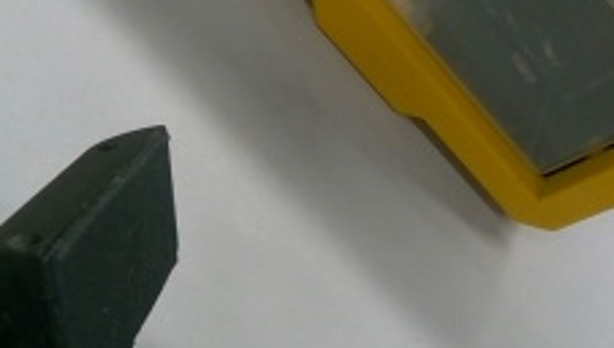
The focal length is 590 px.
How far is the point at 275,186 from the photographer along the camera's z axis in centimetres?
19.2

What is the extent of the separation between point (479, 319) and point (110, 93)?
15.2 cm

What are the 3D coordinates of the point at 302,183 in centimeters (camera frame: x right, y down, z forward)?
(-0.1, 0.3, 19.9)

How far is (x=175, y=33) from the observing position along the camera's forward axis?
193 mm

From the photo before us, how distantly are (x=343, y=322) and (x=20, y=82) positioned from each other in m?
0.114

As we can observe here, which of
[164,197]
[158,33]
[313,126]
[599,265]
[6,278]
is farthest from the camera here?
[599,265]

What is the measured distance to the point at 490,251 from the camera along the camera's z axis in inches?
9.46

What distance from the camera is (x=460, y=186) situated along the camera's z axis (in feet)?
0.806

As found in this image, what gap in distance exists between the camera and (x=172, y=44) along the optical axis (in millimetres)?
191

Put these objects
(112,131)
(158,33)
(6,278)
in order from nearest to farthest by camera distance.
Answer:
1. (6,278)
2. (112,131)
3. (158,33)

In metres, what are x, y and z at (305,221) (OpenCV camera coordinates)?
(0.000, 0.015, 0.193)

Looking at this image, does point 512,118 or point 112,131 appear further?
point 512,118

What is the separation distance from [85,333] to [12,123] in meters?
0.098

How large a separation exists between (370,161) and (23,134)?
0.384 ft

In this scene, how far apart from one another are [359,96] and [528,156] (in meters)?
0.071

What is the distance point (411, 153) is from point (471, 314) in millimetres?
65

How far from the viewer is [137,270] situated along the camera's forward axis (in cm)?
8.6

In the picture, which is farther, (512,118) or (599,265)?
(599,265)

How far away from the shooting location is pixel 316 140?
21.0 cm

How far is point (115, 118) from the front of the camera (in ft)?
0.557

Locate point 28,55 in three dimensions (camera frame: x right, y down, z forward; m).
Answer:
(-0.074, -0.032, 0.163)

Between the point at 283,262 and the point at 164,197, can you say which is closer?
the point at 164,197

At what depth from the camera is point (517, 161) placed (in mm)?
230
